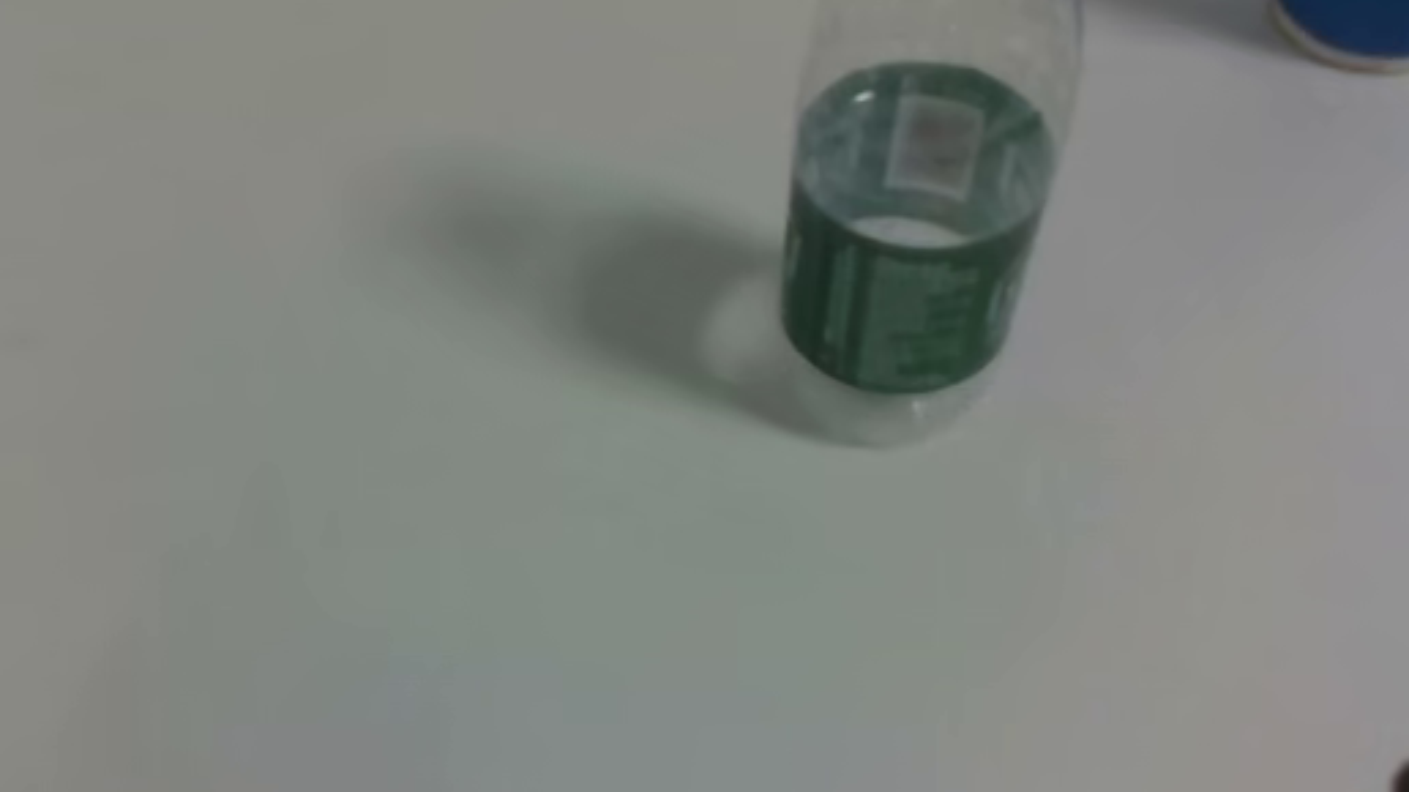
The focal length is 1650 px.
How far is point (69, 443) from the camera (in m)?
0.422
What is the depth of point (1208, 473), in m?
0.411
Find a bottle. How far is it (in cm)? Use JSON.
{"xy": [940, 66], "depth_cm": 34.1}
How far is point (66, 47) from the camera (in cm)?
51.4
